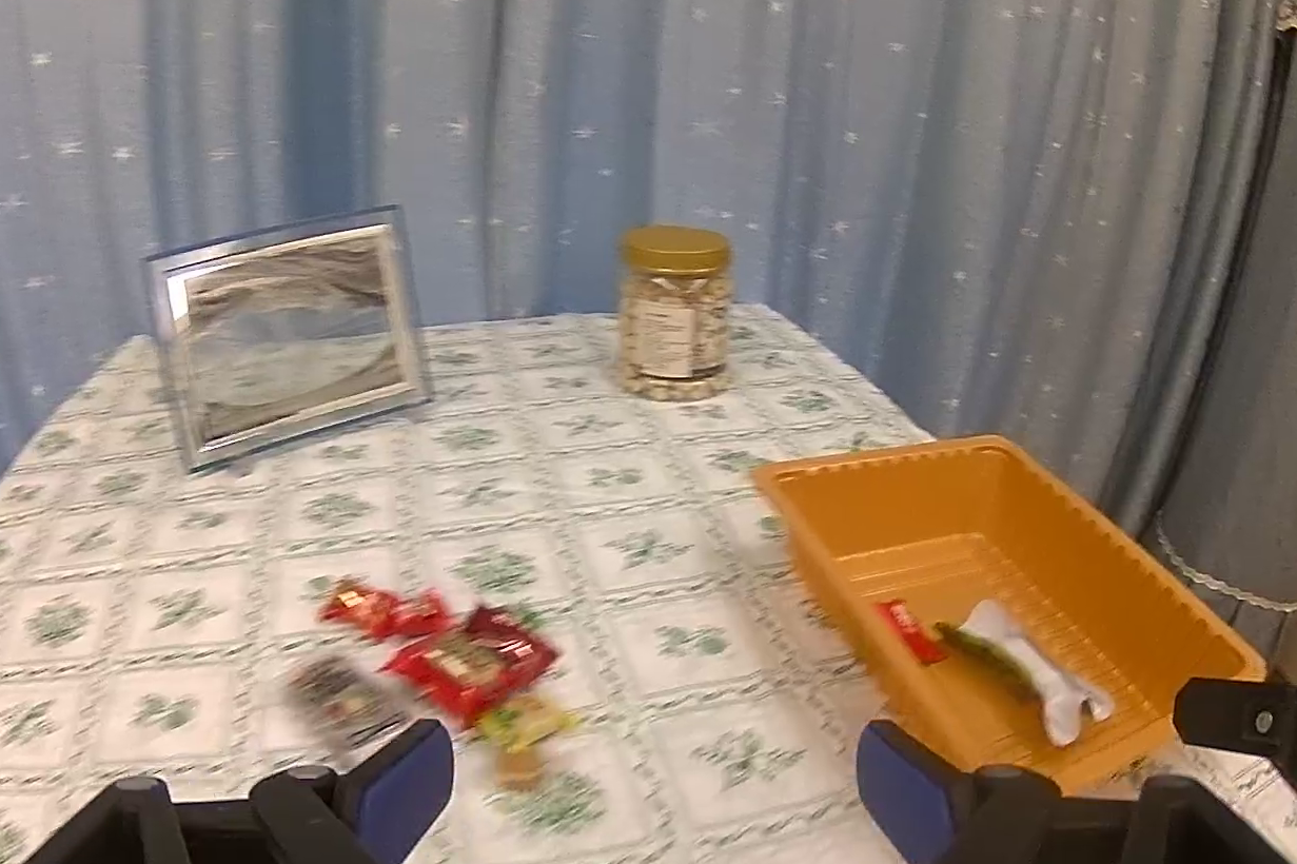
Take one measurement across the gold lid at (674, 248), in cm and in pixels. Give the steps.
Physical span ≈ 9.4 cm
Edge pixels: (619, 248), (730, 250)
Span in pixels = √((730 - 619)² + (250 - 248)²) = 111 px
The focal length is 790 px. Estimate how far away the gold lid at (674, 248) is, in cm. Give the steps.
Distance = focal length · physical span / span in pixels = 790 · 9.4 / 111 = 66.9 cm
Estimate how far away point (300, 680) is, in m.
0.371
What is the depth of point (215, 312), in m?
0.519
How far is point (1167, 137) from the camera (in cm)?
95.0
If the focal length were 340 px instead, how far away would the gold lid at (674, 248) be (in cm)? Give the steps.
Distance = focal length · physical span / span in pixels = 340 · 9.4 / 111 = 28.8 cm
